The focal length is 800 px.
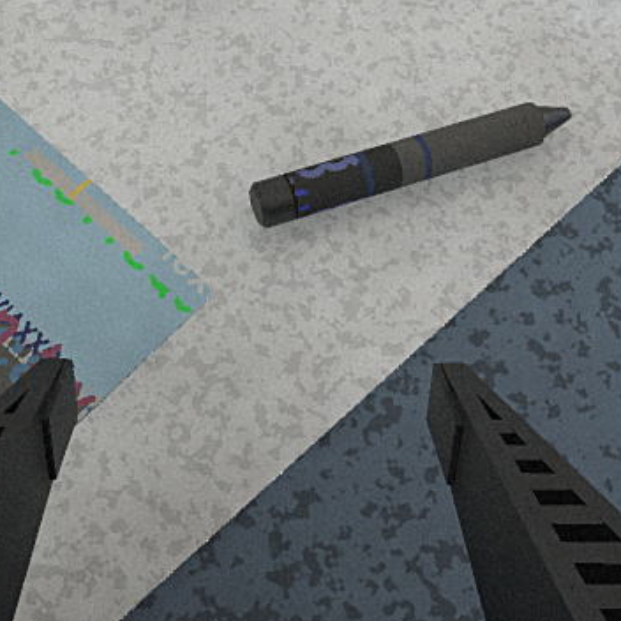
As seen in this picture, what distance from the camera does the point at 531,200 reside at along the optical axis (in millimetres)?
198

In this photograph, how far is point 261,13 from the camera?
0.688 feet

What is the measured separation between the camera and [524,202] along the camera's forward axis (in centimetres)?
19.7

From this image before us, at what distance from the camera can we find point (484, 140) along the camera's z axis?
0.624ft

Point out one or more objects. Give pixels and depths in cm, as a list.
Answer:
- pen [403, 163]: 18.5 cm

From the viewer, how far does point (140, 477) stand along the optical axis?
16.1cm

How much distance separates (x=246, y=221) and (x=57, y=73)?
0.06m

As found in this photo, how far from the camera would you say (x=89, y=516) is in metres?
0.16

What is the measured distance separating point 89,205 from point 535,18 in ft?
0.43

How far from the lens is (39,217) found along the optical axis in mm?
179

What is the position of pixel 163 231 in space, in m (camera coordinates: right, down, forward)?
(-0.034, -0.018, 0.182)

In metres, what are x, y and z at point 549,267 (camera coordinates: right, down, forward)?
(0.056, -0.010, 0.194)

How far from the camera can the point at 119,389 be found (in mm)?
167
